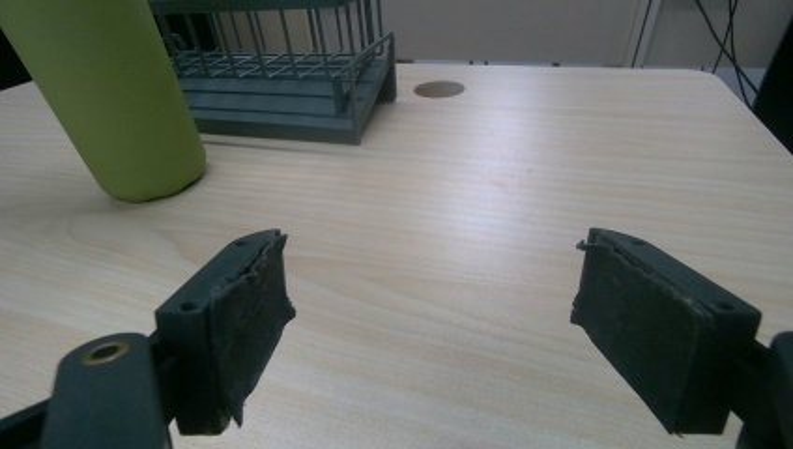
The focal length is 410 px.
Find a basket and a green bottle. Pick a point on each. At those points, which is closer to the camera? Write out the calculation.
Basket: pixel (283, 85), depth ≈ 35.0 cm
Green bottle: pixel (115, 96), depth ≈ 22.6 cm
Compare the depths: 22.6 < 35.0
Closer: green bottle
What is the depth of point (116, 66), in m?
0.220
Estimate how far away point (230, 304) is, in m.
0.068
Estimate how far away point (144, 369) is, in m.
0.055
